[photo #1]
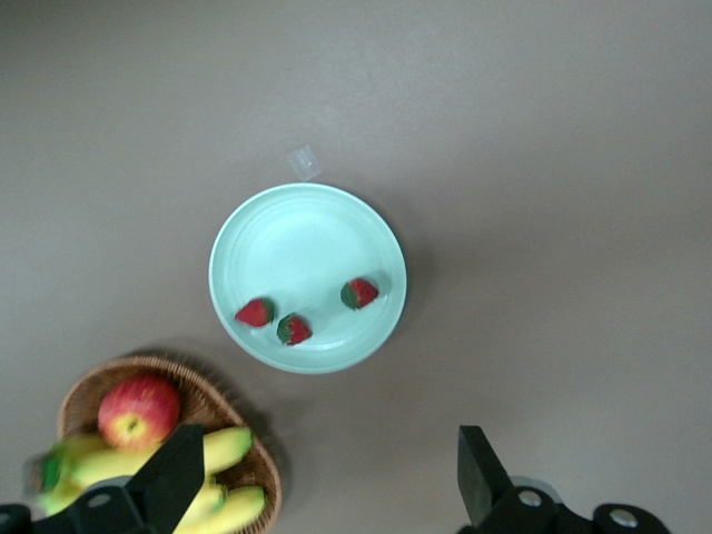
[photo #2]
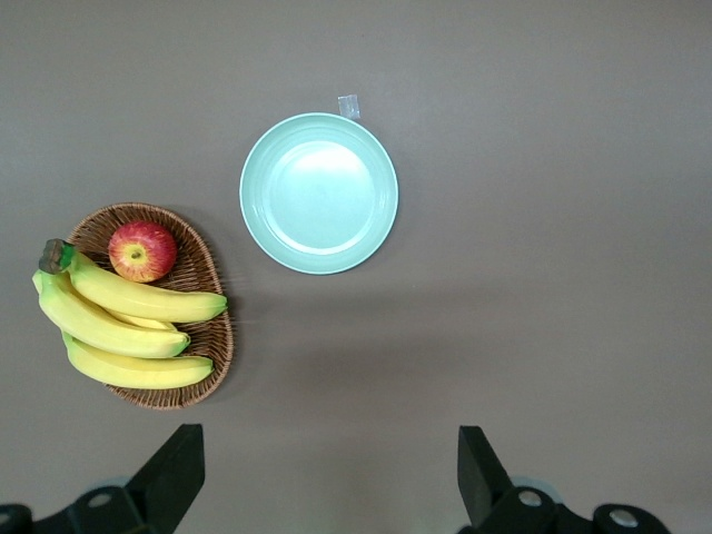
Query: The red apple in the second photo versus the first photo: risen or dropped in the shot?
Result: risen
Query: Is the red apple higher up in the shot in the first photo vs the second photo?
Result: no
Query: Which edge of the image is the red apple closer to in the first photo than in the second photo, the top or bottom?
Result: bottom
